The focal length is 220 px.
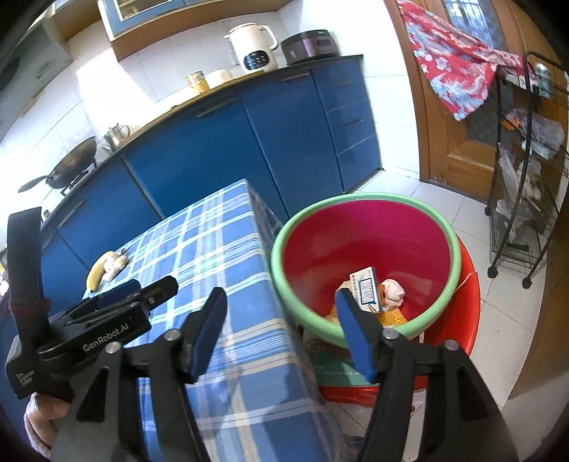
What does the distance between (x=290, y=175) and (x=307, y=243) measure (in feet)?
2.196

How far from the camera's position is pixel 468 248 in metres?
0.690

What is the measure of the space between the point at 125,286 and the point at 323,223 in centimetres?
30.4

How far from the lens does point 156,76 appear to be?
2.634 feet

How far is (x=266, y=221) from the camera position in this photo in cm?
48.4

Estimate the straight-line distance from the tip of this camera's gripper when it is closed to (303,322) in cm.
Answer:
10.2

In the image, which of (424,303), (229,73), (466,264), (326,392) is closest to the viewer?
(466,264)

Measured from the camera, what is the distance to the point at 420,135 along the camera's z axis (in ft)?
3.025

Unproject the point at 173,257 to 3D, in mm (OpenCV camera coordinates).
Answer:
(-197, 40, 357)

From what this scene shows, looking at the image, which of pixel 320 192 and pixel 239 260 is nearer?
pixel 239 260

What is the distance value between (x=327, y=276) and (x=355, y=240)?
0.094 metres

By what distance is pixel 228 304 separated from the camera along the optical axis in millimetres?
239

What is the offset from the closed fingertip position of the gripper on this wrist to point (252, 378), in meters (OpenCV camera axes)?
(-0.028, 0.091, 0.033)

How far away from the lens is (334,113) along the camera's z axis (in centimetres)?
94.8

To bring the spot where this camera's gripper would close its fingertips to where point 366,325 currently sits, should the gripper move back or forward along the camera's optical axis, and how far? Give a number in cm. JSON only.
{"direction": "back", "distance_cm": 4.7}

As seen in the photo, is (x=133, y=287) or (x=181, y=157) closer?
(x=133, y=287)

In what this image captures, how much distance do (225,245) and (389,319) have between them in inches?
13.24

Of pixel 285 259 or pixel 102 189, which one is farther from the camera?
pixel 102 189

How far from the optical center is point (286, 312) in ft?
0.737

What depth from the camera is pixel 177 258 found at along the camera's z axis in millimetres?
350

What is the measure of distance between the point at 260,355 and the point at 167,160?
70.2 cm

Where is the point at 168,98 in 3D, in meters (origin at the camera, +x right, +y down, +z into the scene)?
(-0.634, -0.755, 0.908)

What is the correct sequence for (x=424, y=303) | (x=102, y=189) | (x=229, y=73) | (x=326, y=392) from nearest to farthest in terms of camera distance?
(x=424, y=303), (x=326, y=392), (x=102, y=189), (x=229, y=73)

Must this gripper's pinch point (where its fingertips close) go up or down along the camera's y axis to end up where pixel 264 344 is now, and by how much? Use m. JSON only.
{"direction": "down", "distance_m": 0.066}

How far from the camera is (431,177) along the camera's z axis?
1040mm

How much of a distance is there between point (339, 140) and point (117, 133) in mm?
1142

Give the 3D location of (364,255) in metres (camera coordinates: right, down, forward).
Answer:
(0.162, 0.041, 0.412)
